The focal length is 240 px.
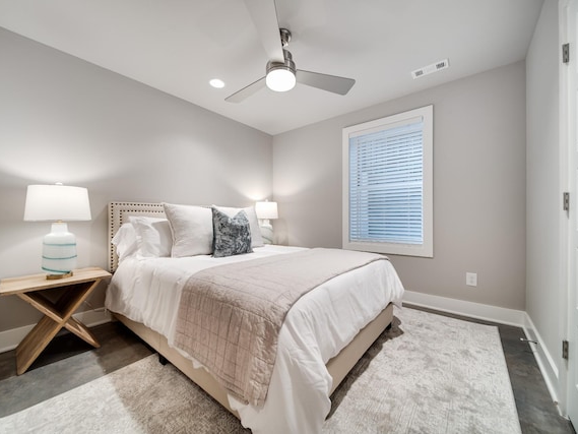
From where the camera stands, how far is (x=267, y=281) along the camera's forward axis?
4.32 ft

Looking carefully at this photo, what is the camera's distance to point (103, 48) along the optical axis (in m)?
2.06

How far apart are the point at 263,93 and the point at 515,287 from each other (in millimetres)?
3305

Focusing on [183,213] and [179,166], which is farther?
[179,166]

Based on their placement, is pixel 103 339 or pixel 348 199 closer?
pixel 103 339

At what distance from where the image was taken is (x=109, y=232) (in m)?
2.30

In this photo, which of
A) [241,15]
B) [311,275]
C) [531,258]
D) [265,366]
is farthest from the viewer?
[531,258]

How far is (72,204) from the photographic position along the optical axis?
70.0 inches

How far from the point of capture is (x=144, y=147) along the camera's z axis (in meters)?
2.62

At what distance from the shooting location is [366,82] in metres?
2.68

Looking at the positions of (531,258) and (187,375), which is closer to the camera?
(187,375)

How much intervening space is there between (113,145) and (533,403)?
373cm

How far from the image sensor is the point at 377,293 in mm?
1835

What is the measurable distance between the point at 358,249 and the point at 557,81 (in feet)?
7.63

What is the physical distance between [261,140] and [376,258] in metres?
2.84

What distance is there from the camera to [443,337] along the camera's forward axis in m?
2.08

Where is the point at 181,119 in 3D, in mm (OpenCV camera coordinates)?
(-1343, -1209, 2948)

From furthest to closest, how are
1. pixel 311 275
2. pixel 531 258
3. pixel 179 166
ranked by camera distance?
pixel 179 166 → pixel 531 258 → pixel 311 275

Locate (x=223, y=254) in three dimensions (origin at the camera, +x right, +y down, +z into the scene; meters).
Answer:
(-0.62, 0.36, 2.26)

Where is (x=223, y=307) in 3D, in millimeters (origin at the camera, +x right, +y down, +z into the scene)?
(-324, 447, 1181)

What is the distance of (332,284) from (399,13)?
197 cm

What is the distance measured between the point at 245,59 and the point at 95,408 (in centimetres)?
275

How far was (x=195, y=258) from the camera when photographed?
2096 millimetres
